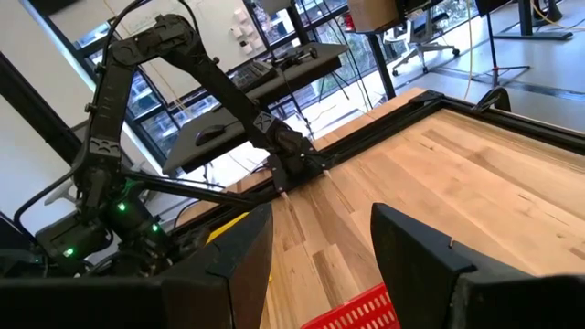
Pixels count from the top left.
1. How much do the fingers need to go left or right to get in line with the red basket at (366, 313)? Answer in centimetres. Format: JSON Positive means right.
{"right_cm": 6.5}
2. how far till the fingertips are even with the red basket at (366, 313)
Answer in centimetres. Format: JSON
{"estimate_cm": 15.0}
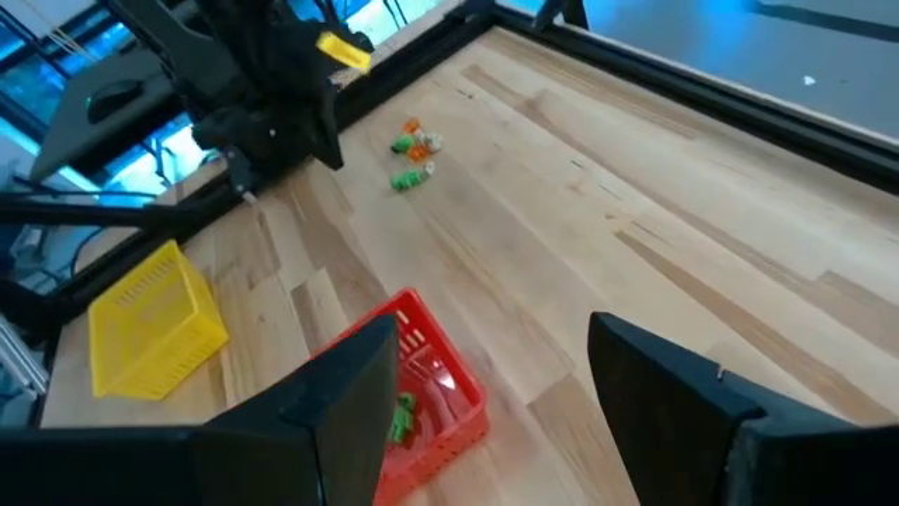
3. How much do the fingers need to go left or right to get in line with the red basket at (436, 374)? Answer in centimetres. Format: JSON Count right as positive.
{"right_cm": -2.7}
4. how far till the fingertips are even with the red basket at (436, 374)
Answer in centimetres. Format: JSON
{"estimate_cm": 18.9}
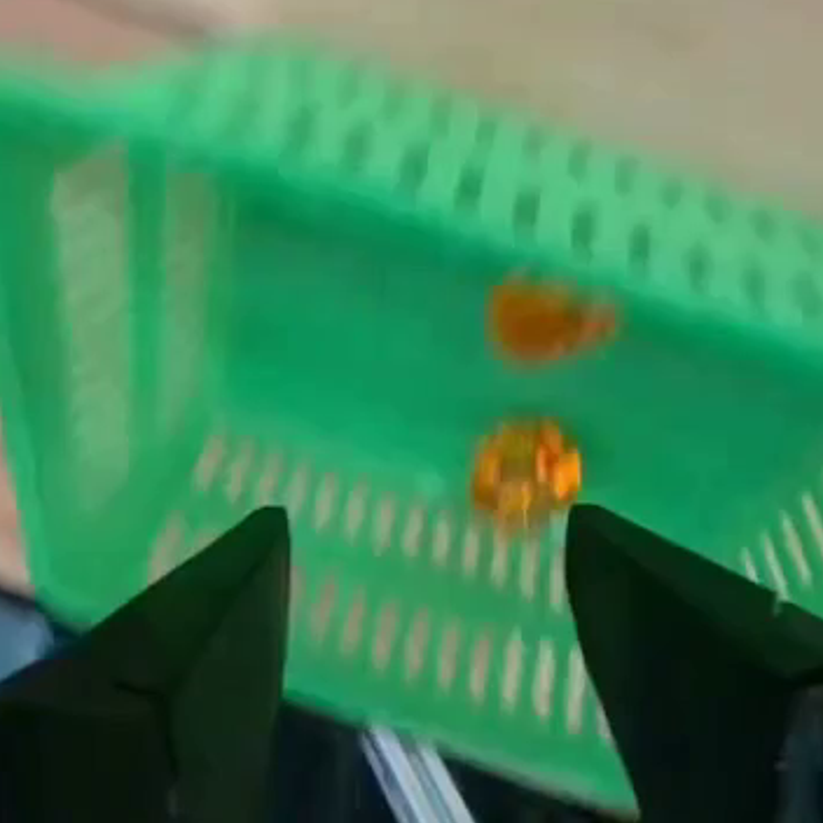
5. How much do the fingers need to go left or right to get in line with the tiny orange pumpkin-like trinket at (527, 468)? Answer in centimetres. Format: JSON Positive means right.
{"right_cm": 2.3}
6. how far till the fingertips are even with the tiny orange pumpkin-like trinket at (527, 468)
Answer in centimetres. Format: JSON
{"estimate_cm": 5.0}
